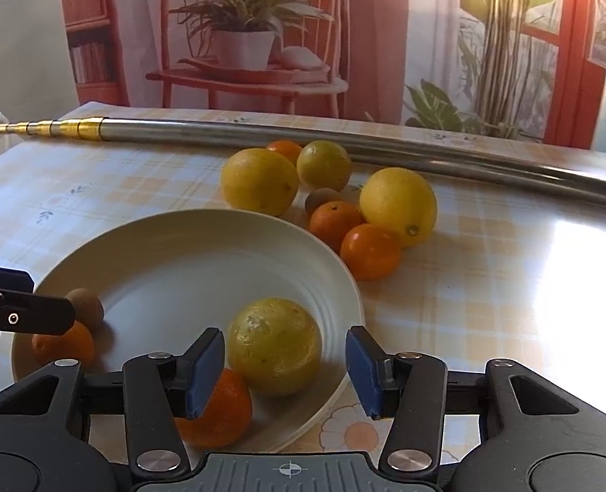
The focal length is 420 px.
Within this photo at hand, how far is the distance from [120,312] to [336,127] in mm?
356

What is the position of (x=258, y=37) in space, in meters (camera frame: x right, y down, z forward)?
(-0.087, -0.415, 0.778)

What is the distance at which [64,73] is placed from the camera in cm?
112.1

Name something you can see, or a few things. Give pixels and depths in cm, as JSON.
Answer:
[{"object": "round yellow-green citrus fruit", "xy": [275, 345], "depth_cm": 18.6}]

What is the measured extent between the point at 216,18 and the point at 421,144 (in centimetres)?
60.6

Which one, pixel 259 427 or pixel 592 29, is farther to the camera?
pixel 592 29

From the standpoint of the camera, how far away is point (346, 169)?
1.163ft

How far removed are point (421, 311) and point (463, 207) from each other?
13.8cm

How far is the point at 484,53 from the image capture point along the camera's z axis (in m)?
0.657

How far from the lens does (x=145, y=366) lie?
0.287 feet

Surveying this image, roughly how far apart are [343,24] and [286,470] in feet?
2.625

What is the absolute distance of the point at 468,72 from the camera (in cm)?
68.8

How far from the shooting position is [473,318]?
0.250 m

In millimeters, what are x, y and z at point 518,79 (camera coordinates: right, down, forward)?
(390, -296, 655)

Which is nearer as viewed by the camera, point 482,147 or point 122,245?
point 122,245

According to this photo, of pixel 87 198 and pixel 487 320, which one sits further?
pixel 87 198

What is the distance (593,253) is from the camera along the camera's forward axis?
297 millimetres

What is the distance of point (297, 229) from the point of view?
0.918ft
